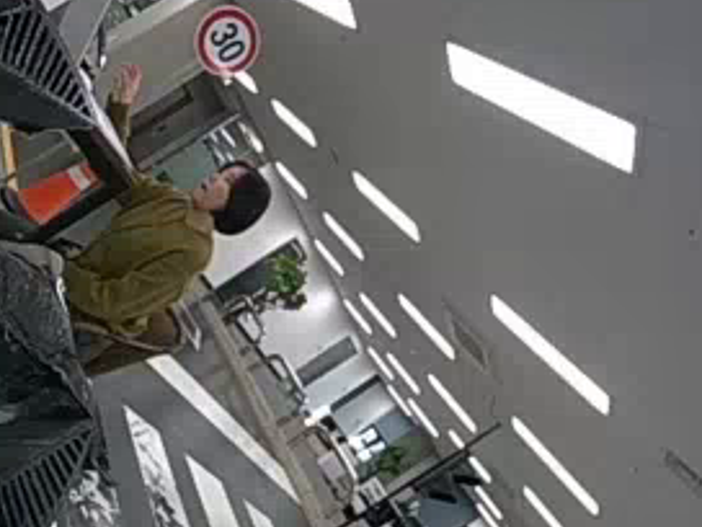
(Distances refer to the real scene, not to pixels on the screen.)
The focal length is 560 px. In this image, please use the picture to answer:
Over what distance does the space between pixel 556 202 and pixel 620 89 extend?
3.317ft

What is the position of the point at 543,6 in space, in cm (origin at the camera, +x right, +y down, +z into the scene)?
(89.1, -120.5, 272.4)

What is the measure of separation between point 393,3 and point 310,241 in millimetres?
4573

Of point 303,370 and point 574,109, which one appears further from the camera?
point 303,370

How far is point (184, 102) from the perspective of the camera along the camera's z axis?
7456 mm

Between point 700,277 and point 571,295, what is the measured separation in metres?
1.197

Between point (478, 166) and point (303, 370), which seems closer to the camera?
point (478, 166)

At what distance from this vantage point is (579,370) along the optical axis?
14.764 feet

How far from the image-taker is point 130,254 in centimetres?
169.8

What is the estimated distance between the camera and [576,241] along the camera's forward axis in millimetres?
3542

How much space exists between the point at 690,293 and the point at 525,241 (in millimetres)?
1341

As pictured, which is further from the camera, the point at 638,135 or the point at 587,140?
the point at 587,140

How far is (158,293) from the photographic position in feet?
5.522

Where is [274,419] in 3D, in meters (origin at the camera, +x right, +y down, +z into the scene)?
(-1.017, 2.060, 7.304)

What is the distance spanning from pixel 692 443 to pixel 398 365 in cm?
490.1

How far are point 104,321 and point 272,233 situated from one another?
248.50 inches

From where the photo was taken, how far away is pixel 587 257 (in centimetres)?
354.7

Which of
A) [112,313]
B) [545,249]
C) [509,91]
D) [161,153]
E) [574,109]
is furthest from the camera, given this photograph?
[161,153]

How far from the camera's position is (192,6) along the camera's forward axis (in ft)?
19.442

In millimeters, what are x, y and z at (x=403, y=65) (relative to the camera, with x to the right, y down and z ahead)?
(381, -1472, 4240)

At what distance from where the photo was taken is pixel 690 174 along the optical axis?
250.9cm

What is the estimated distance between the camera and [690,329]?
3063 millimetres

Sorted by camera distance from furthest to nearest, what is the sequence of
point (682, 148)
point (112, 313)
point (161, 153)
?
point (161, 153) → point (682, 148) → point (112, 313)
